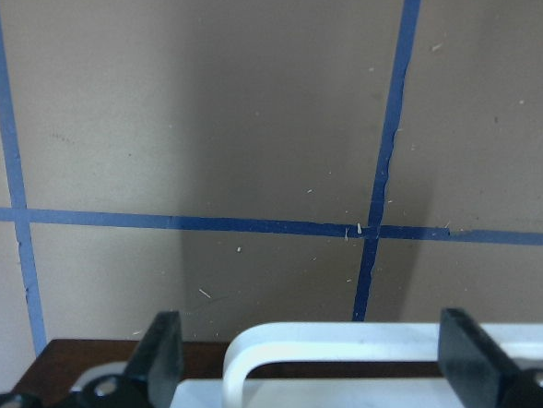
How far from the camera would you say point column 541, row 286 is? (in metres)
0.319 metres
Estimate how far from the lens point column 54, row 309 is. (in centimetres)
32.0 centimetres
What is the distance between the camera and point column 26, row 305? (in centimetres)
31.8 centimetres
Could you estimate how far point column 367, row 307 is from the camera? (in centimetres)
32.4 centimetres
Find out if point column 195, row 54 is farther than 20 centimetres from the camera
Yes
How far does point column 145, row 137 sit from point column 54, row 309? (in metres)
0.151 metres
